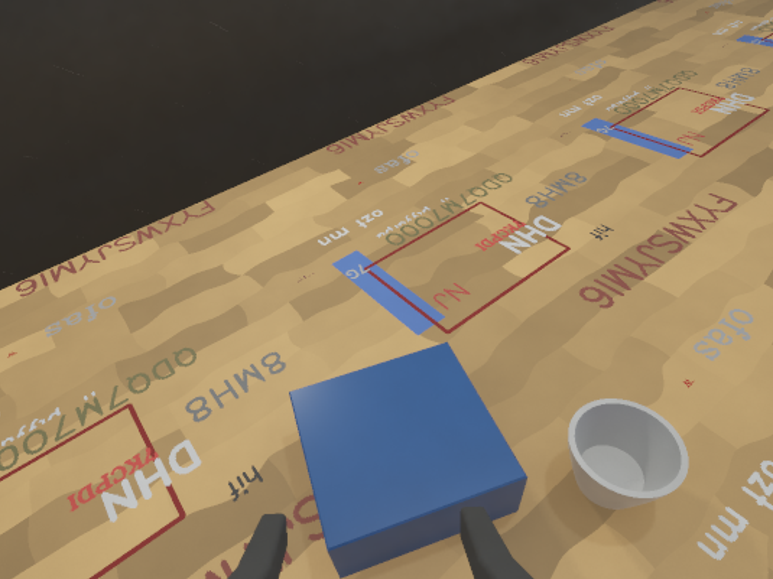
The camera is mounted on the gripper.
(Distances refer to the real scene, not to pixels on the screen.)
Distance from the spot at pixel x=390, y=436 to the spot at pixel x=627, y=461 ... 11.4 cm
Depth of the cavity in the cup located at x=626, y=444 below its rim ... 2.6 cm
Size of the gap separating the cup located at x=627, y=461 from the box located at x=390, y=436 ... 2.3 cm
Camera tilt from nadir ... 47°
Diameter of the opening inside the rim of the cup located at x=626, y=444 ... 4.2 cm
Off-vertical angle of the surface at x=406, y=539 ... 0°
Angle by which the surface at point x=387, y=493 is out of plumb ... 90°
